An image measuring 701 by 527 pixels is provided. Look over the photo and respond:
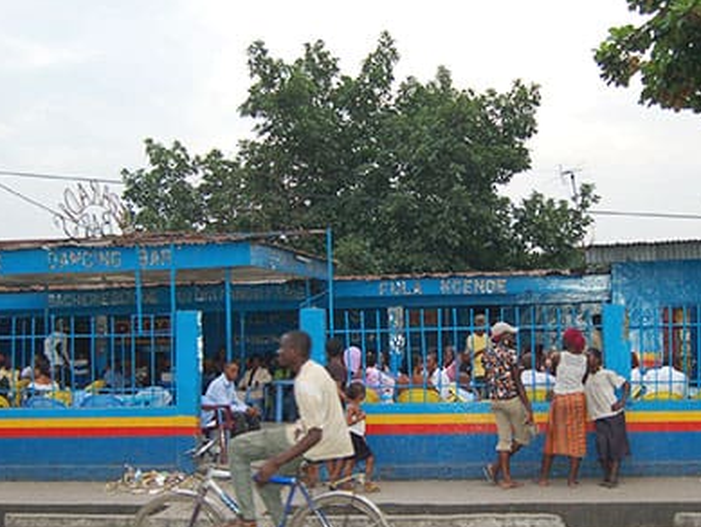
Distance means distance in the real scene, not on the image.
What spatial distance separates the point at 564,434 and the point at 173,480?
3.93 meters

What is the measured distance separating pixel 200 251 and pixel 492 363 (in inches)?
187

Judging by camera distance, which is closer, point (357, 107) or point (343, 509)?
point (343, 509)

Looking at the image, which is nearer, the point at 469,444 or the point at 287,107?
the point at 469,444

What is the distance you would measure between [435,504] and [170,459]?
320 centimetres

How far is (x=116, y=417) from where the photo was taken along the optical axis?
11806 mm

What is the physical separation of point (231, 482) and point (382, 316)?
13869 mm

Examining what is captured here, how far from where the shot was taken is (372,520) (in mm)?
6624

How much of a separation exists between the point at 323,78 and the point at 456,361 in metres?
15.4

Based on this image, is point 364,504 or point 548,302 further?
point 548,302

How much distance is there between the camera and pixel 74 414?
39.2 ft

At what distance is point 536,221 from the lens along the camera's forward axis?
25.1 meters

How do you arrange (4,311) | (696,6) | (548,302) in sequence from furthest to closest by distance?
(4,311) > (548,302) > (696,6)

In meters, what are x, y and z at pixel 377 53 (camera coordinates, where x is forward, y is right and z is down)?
(25.53, 0.63, -4.84)

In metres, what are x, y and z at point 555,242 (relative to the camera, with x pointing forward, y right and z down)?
(25.50, 4.79, -0.48)

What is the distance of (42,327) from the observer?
22.8 m

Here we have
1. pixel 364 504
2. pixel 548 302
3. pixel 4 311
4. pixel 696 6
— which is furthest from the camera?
pixel 4 311

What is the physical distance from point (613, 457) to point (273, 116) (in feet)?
51.7

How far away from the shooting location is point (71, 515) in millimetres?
10253

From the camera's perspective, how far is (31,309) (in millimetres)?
22160

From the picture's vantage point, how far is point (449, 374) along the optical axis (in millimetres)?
11902

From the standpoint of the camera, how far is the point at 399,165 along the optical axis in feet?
79.1

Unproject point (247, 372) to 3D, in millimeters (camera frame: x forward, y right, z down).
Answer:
(16183, -1496, 1595)
